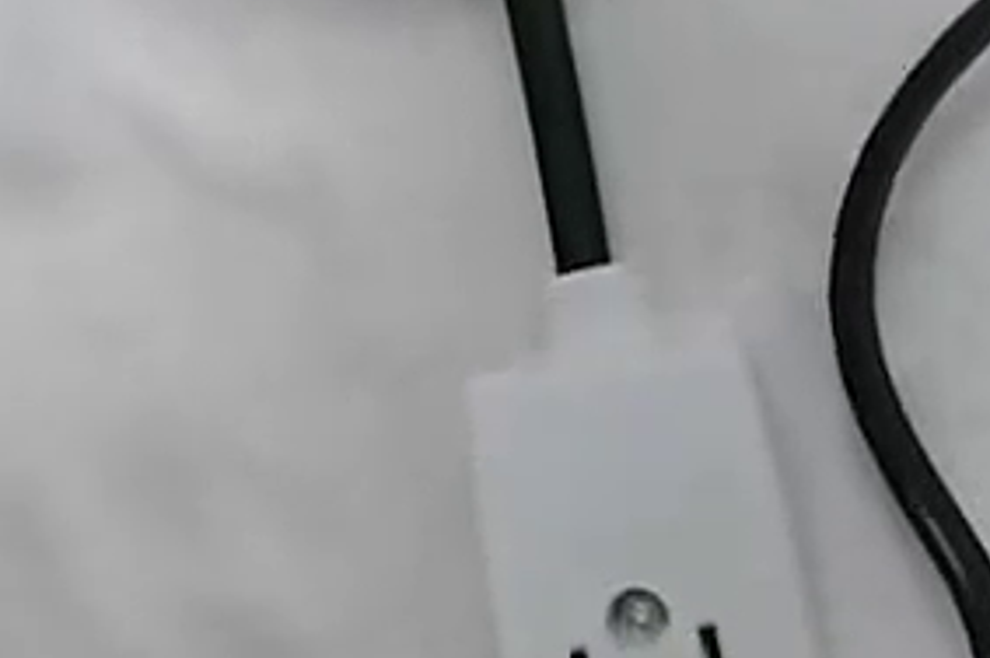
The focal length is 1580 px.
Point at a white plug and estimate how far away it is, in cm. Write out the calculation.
Pixel: (662, 652)
Edges: (498, 612), (792, 549)
Size in the image = √((792 - 498)² + (612 - 549)²) = 301 px
Real size ≈ 2.8 cm
Distance from the camera = focal length × real size / size in the image = 1580 × 2.8 / 301 = 14.7 cm
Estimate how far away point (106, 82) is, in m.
0.167
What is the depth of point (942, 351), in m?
0.159
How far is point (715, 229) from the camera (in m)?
0.160
